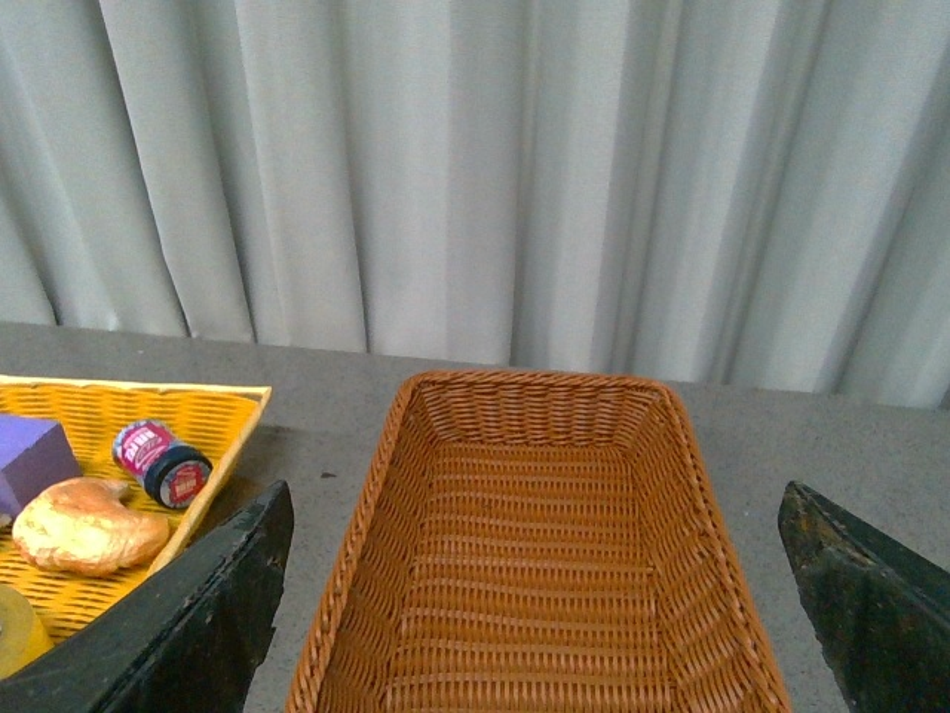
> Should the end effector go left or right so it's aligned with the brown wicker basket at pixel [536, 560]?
Measured against the claw, the brown wicker basket at pixel [536, 560] lies right.
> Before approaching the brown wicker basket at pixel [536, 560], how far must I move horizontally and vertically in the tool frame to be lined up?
To center the brown wicker basket at pixel [536, 560] on the tool axis, the gripper moves 3.5 centimeters right and 26.4 centimeters down.
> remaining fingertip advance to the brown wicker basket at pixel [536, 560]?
Along the gripper's pointing direction, the brown wicker basket at pixel [536, 560] lies ahead of the fingertips by 22.0 centimeters.
